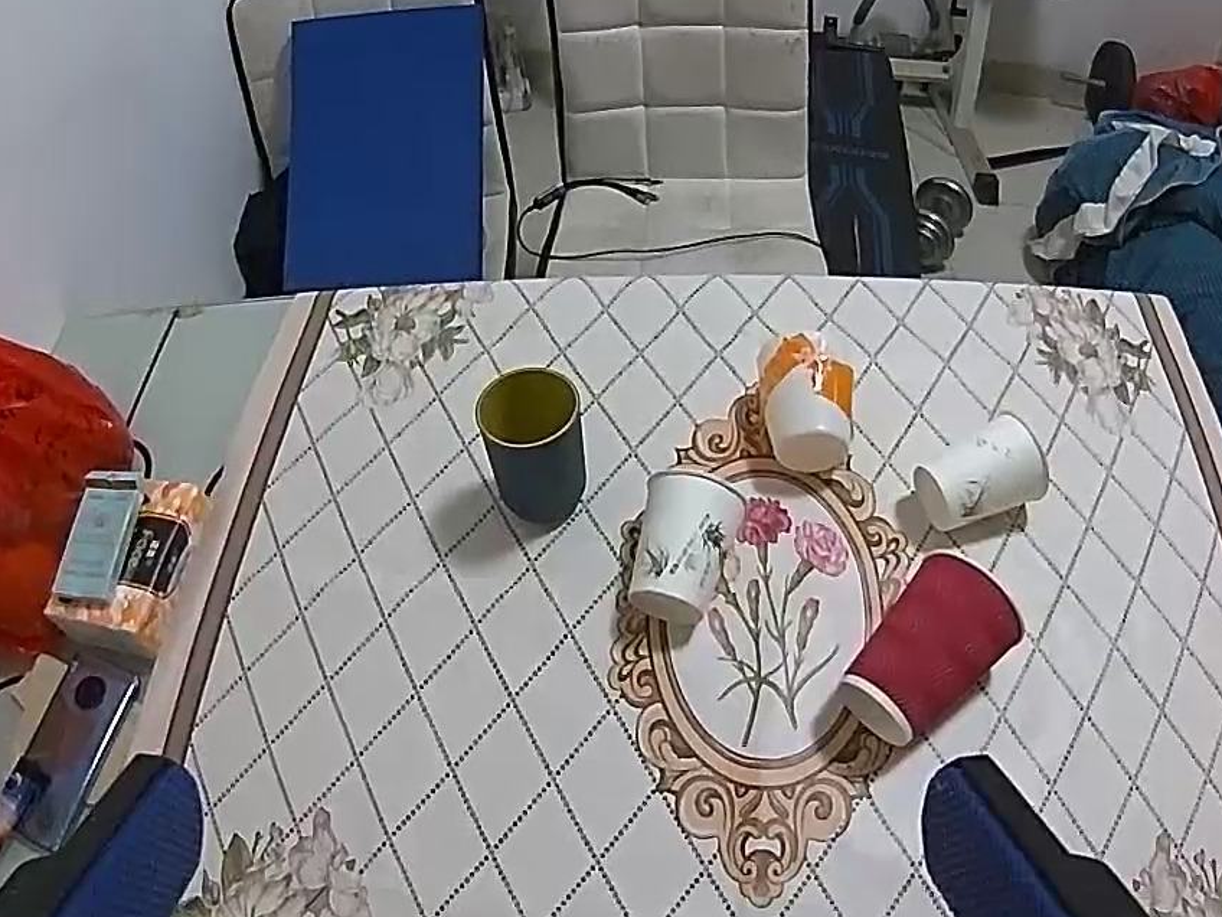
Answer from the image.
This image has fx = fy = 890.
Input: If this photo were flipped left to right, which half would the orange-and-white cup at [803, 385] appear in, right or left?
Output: Left
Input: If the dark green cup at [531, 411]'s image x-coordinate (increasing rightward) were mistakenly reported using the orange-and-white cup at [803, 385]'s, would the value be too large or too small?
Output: Too large
